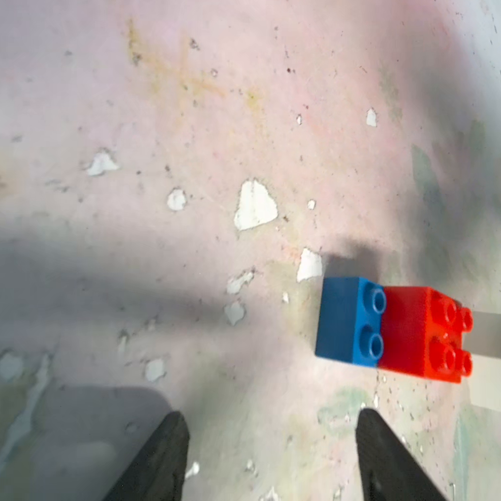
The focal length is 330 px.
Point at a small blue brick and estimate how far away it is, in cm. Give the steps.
Position in the image: (352, 297)
Edge pixels: (319, 317), (380, 324)
Size in the image = √((380 − 319)² + (324 − 317)²) = 61 px
True size ≈ 2.4 cm
Distance = focal length × true size ÷ size in the image = 330 × 2.4 ÷ 61 = 13.0 cm
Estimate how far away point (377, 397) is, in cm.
15.8
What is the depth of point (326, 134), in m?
0.153
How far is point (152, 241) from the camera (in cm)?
9.8
